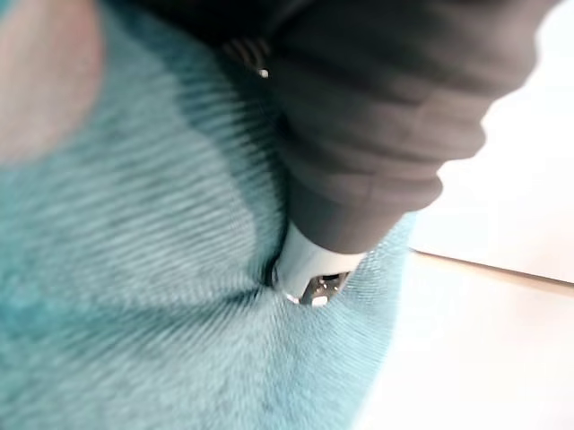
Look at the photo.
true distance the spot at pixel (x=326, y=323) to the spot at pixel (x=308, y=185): 0.06 m
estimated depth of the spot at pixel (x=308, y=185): 0.07 m
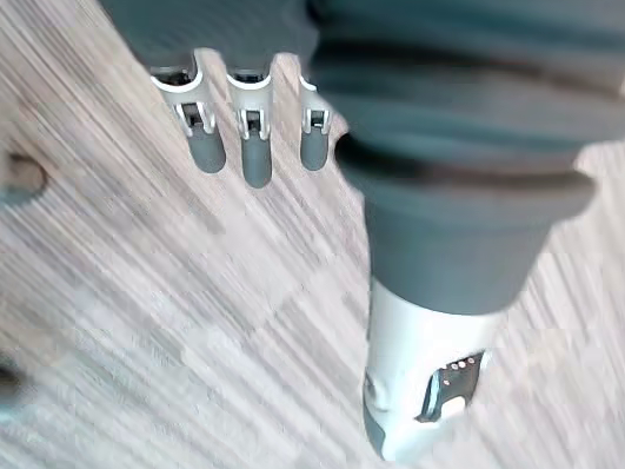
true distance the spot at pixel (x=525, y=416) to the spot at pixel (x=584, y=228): 0.57 m
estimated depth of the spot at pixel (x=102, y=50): 0.48 m
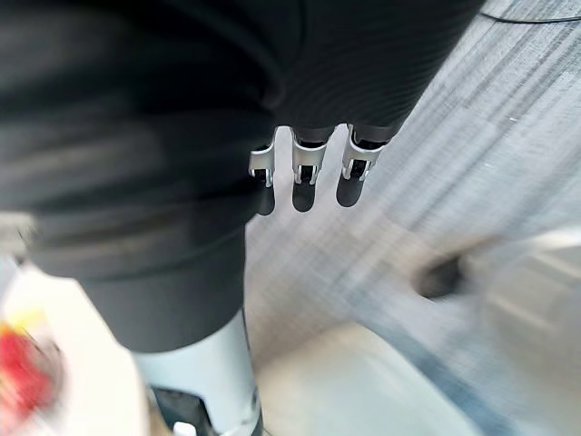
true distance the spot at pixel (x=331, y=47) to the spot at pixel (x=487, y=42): 0.65 m
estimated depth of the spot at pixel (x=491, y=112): 0.49 m
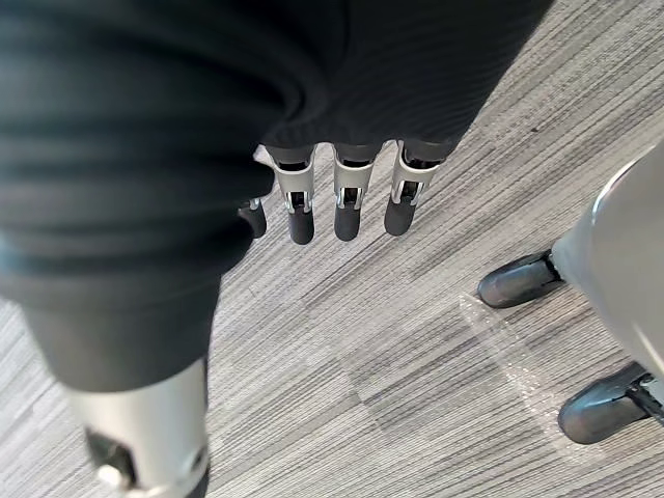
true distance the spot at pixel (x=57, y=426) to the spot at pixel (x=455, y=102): 1.47 m
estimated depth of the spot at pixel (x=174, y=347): 0.06 m
